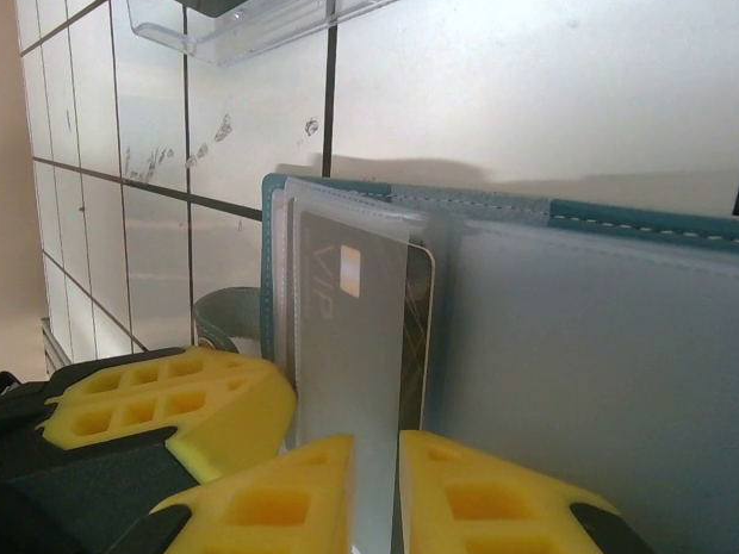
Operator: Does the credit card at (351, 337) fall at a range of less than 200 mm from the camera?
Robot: yep
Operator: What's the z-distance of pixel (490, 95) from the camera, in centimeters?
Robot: 9.6 cm
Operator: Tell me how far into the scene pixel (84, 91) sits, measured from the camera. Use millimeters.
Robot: 318 mm
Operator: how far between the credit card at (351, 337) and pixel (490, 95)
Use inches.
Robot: 2.5 in
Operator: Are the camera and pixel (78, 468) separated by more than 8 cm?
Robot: yep
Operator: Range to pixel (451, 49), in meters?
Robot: 0.101 m
